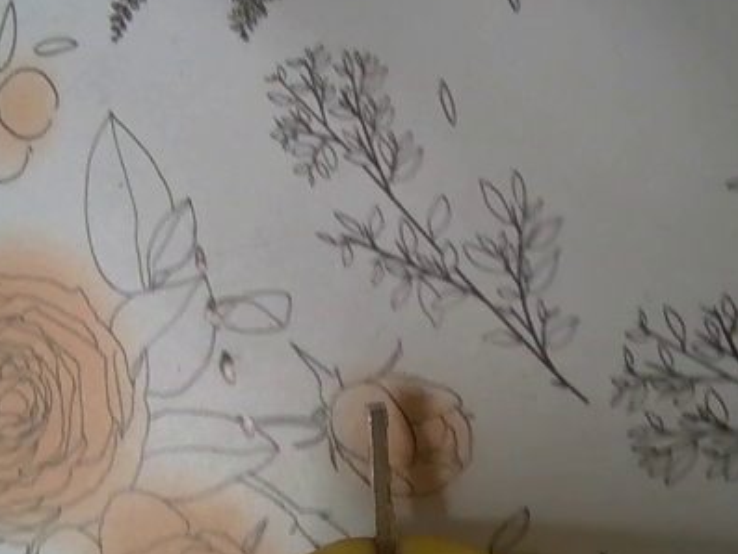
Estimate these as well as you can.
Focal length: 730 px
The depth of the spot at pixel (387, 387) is 4 inches.
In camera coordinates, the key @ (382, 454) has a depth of 4 inches.
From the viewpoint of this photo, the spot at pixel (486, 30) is 4 inches away.
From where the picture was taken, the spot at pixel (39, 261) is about 4 inches away.
